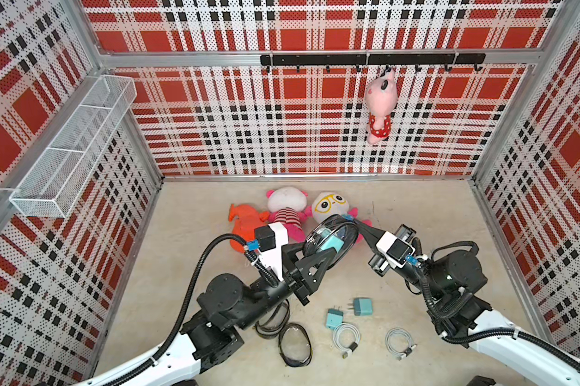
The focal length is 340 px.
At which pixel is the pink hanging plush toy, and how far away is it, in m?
(381, 91), 0.914 m
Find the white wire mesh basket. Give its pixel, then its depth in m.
(87, 131), 0.813 m
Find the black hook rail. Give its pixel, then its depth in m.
(319, 59), 0.903 m
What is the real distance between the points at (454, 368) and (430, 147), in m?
0.723
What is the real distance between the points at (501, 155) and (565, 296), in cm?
48.9
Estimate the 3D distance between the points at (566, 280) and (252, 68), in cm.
100.9
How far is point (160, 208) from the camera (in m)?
1.169
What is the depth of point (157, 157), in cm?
120.5
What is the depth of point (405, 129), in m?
1.150
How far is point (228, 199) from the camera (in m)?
1.187
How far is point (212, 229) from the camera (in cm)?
109.3
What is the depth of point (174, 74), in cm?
96.4
